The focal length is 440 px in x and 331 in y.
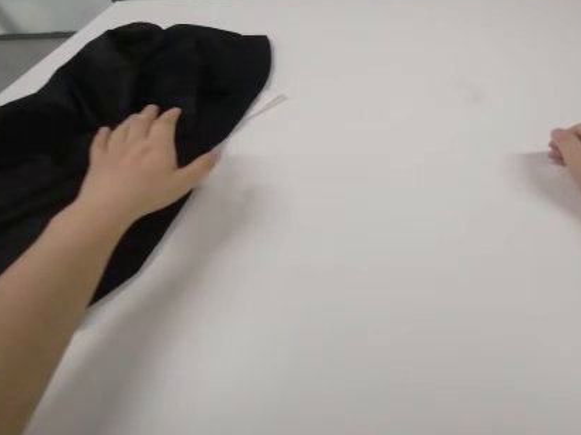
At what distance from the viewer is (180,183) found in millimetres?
417

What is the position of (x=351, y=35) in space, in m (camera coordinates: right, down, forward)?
(0.102, -0.419, 0.694)

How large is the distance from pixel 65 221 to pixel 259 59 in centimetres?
44.2

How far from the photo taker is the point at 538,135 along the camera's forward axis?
0.50 meters

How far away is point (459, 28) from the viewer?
660 millimetres

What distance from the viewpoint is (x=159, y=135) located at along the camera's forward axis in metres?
0.42

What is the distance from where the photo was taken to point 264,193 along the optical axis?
494 millimetres

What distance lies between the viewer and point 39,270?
0.37 metres

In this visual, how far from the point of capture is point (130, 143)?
1.390 feet

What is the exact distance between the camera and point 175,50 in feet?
2.00

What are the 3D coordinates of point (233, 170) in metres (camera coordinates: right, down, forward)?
(-0.065, -0.075, 0.526)

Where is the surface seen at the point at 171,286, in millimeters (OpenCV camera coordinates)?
(-100, 72, 446)

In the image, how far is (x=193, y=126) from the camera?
0.56 meters

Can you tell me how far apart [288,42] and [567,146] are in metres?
0.52
